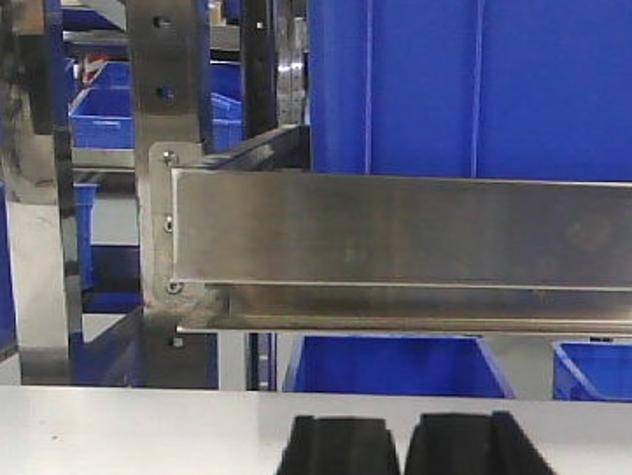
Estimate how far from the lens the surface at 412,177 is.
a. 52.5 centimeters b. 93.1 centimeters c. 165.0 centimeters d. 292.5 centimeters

a. 52.5 centimeters

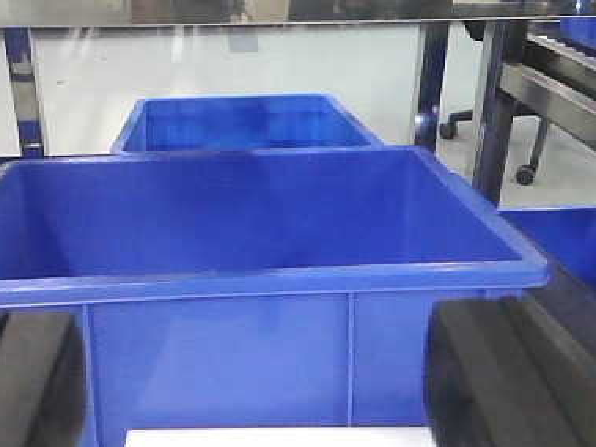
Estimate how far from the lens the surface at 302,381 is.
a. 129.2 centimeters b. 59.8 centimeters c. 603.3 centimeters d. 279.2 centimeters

b. 59.8 centimeters

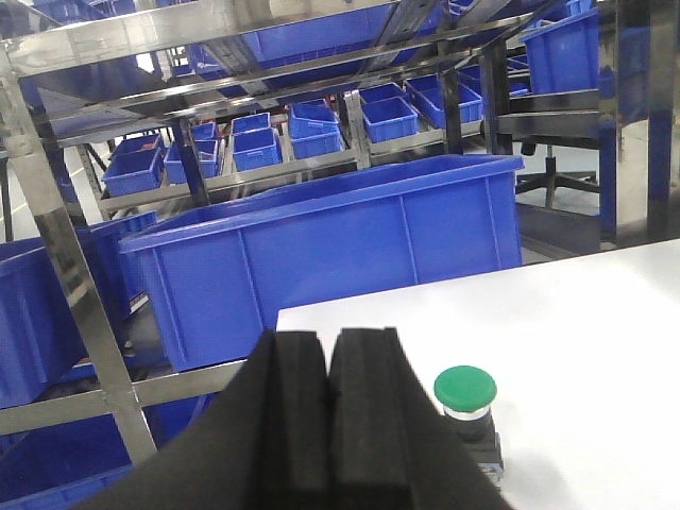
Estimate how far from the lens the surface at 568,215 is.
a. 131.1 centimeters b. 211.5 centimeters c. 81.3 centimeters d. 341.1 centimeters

c. 81.3 centimeters

